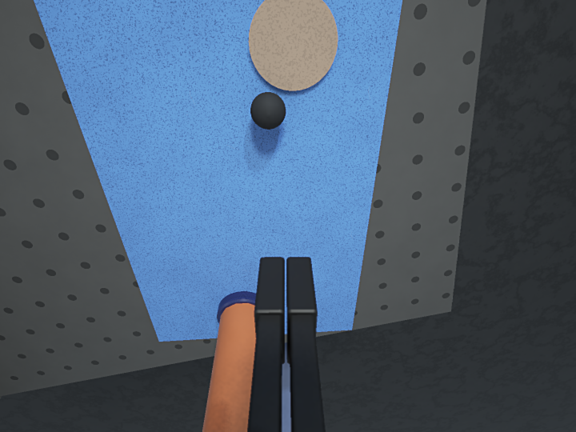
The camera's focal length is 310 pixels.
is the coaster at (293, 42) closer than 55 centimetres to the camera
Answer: yes
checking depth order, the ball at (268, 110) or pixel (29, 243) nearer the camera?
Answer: the ball at (268, 110)
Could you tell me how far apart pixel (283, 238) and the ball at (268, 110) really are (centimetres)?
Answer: 20.2 centimetres
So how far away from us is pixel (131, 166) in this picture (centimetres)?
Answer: 39.2 centimetres
